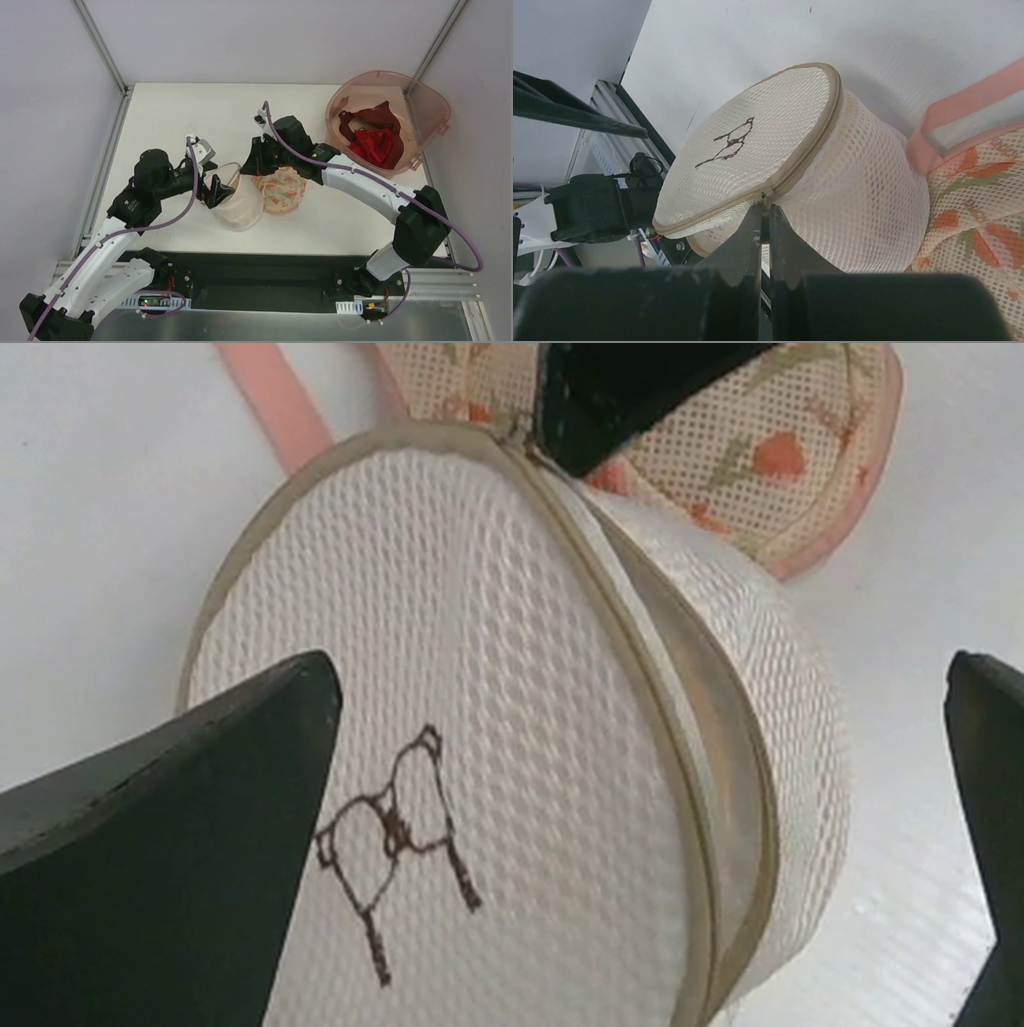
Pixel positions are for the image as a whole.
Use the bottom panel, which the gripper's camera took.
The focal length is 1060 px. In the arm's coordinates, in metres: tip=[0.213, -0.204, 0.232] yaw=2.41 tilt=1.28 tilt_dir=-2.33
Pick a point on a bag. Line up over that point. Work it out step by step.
Bag: pixel (644, 701)
Going straight down, the gripper lands at: (618, 736)
Error right in the image: about 0.005 m
Error up in the image: about 0.005 m
Image right, in the arm's axes = (cos(yaw), sin(yaw)) = (cos(2.41), sin(2.41)) = (-0.744, 0.668)
Image up, in the arm's axes = (-sin(yaw), cos(yaw)) = (-0.668, -0.744)
Move = error right * image right + error up * image up = 0.005 * (-0.744, 0.668) + 0.005 * (-0.668, -0.744) = (-0.007, 0.000) m
New position = tip + move = (0.213, -0.204) + (-0.007, 0.000) = (0.206, -0.204) m
Length of the move = sqrt((-0.007)^2 + 0.000^2) = 0.007 m
Lined up to begin with (within 0.02 m)? 0.007 < 0.02, so yes
